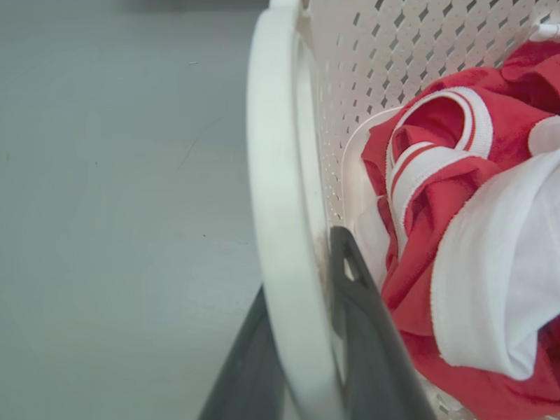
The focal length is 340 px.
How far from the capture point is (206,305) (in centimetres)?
24.5

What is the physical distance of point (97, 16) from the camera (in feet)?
1.000

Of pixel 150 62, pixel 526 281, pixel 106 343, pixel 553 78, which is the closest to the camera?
pixel 526 281

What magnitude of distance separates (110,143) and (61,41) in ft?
0.351

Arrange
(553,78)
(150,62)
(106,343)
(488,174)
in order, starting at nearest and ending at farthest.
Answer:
(488,174) → (553,78) → (106,343) → (150,62)

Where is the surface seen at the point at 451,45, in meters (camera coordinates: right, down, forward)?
(0.095, -0.092, 0.181)

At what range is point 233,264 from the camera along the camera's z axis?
0.818 ft

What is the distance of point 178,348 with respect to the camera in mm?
239

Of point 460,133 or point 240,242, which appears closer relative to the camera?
point 460,133

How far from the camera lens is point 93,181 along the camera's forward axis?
277 millimetres

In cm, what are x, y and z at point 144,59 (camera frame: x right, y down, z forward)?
(-11.0, -12.4, 29.4)

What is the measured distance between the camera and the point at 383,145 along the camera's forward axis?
0.186m

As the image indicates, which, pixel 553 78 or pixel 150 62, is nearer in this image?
pixel 553 78

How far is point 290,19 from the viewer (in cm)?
8.8

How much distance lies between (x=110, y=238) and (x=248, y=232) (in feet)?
0.337

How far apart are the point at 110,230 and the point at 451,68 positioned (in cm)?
25.7

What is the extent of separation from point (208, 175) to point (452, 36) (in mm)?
186

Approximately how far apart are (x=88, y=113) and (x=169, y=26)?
9.7 cm

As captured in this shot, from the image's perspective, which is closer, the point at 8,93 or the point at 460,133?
the point at 460,133

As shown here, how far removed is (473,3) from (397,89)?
0.054 meters

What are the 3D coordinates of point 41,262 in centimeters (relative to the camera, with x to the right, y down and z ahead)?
(-17.5, 3.9, 26.2)

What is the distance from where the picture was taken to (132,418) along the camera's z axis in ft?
0.755

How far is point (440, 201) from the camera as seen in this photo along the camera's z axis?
0.451 ft
